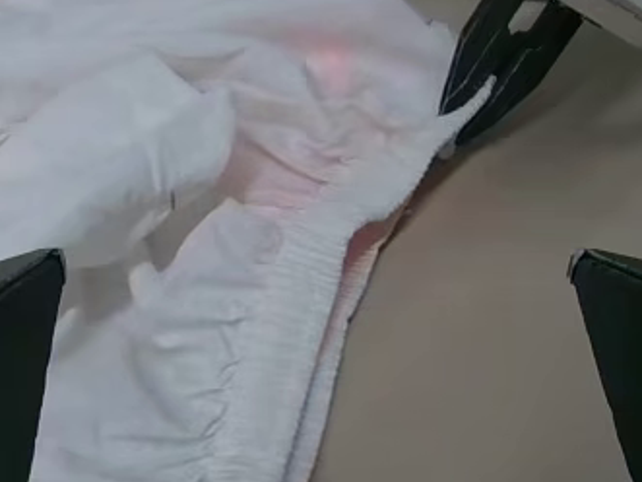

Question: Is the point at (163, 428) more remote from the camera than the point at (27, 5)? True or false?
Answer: False.

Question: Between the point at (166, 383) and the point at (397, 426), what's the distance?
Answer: Roughly 0.077 m.

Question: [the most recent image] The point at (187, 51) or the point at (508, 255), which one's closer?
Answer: The point at (508, 255).

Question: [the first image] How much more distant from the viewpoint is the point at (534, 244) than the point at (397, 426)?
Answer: Roughly 0.040 m.

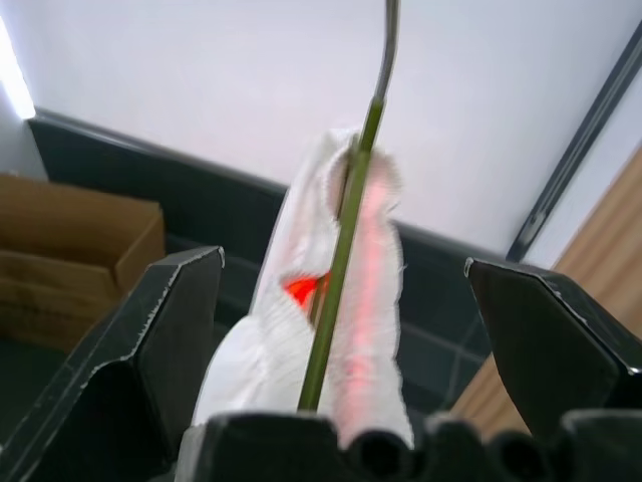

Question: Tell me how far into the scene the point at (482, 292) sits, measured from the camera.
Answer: Roughly 0.098 m.

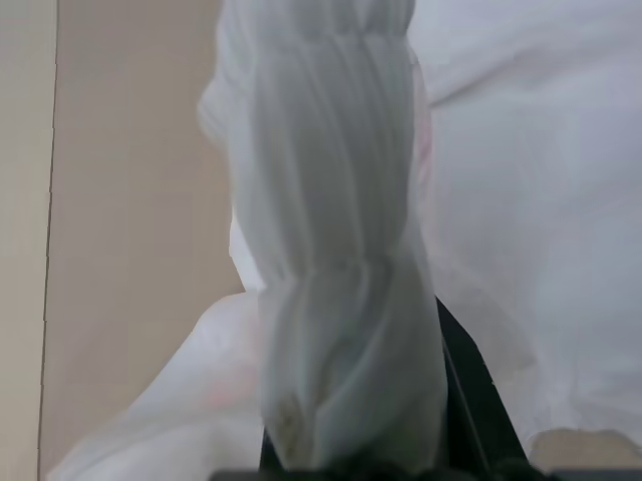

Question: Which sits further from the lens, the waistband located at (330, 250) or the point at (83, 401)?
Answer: The point at (83, 401).

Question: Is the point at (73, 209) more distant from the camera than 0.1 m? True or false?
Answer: True.

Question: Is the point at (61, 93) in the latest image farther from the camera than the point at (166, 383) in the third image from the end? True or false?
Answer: True.

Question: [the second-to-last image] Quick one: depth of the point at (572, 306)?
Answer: Roughly 0.068 m.

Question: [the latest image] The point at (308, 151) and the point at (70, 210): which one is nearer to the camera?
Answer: The point at (308, 151).

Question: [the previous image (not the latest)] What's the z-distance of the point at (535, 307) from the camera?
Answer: Roughly 0.076 m.

